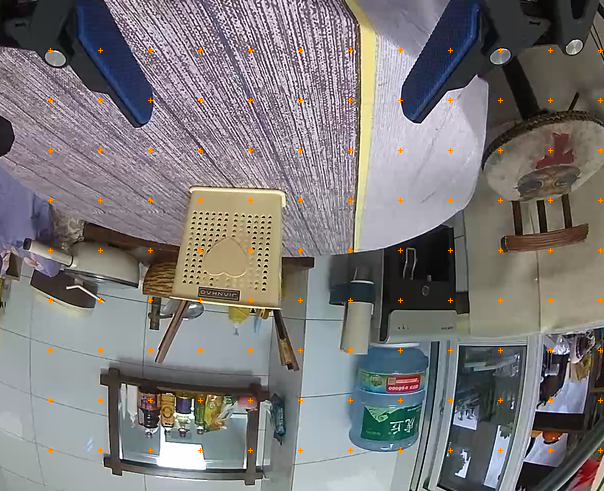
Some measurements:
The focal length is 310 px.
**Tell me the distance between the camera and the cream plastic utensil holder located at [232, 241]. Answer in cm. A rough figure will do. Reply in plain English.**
Estimated at 39 cm.

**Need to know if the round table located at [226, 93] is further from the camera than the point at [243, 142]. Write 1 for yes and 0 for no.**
0

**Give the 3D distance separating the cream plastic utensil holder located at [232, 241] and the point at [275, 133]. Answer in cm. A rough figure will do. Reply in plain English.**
Around 16 cm, point to point.

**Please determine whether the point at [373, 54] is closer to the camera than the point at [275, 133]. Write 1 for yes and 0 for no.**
1

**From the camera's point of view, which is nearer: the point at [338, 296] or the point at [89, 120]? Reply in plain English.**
the point at [89, 120]

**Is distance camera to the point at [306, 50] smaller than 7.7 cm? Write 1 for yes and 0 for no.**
0

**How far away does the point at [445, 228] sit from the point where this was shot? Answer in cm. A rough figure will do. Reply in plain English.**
Somewhere near 107 cm.

